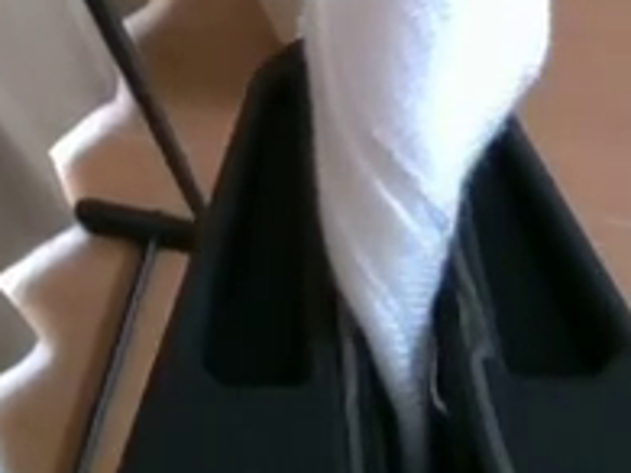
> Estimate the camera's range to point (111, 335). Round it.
about 1.4 metres
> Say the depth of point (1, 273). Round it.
about 1.4 metres
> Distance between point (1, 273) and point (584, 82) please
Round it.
about 0.8 metres
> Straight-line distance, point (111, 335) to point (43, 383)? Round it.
about 0.1 metres
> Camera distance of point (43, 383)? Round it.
about 1.4 metres
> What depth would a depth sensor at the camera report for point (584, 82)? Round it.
about 1.5 metres
